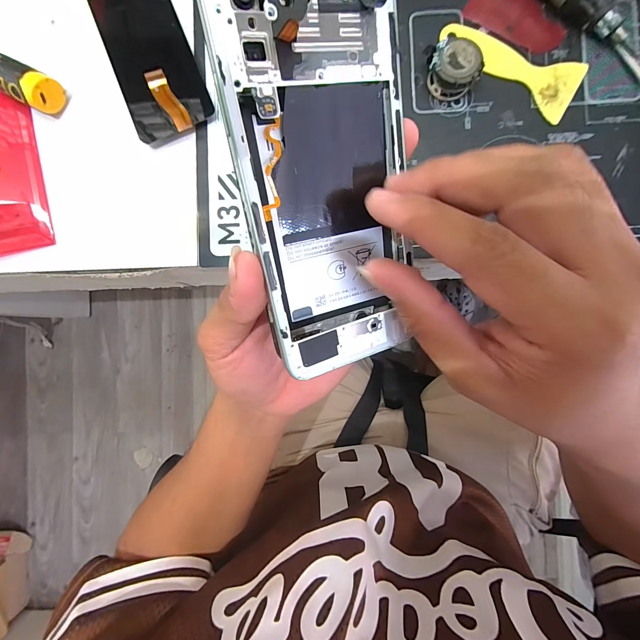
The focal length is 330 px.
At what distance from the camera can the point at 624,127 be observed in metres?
0.269

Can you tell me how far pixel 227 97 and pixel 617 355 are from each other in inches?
6.21

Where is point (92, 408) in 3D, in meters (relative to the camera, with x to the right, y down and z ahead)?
(-0.762, 0.295, 1.092)

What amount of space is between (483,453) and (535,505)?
0.283ft

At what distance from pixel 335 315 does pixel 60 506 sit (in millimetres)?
1408

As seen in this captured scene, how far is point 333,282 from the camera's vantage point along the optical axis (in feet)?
0.535

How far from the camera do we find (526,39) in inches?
10.93

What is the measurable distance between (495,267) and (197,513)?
27.6 cm

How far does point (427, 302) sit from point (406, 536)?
0.217m

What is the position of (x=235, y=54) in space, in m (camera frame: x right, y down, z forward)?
(-0.030, -0.093, 0.114)

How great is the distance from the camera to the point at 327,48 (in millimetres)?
125

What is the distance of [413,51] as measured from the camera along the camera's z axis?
283 mm

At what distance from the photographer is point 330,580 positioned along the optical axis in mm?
190

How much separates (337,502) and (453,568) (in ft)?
0.367

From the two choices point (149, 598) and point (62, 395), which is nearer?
point (149, 598)

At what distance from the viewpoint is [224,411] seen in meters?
0.238

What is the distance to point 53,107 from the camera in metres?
0.290

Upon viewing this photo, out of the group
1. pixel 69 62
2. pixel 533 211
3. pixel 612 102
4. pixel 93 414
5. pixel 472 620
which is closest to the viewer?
pixel 533 211

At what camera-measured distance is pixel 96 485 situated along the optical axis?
1.077 meters

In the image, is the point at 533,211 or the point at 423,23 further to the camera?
the point at 423,23

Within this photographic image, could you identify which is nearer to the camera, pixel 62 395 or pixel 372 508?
pixel 372 508

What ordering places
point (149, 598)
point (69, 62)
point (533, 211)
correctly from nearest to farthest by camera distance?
point (533, 211)
point (149, 598)
point (69, 62)

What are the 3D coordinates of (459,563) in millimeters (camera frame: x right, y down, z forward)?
(96, 168, 225)
